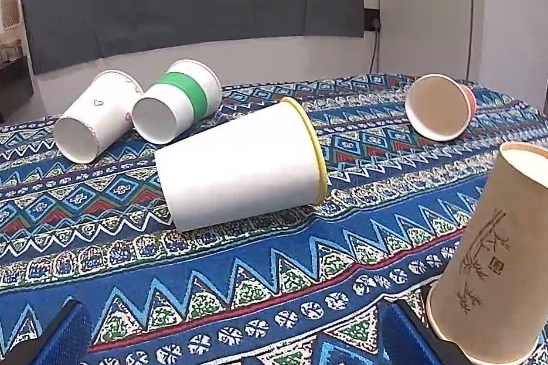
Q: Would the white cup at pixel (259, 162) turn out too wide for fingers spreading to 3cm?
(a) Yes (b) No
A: (a) Yes
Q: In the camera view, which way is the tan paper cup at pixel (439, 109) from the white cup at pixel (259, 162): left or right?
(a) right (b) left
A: (a) right
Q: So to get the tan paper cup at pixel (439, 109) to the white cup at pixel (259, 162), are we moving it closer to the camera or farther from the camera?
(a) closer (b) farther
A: (a) closer
